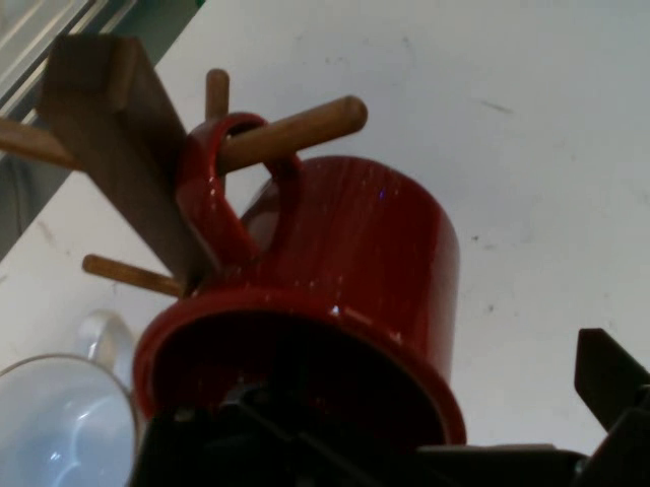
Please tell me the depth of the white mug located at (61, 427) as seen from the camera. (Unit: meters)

0.418 meters

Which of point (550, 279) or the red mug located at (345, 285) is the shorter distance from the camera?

The red mug located at (345, 285)

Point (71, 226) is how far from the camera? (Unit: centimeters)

50.1 centimeters

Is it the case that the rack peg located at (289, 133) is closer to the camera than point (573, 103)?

Yep

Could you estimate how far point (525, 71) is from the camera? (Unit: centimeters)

51.9 centimeters

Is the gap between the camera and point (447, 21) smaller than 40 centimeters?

Nope

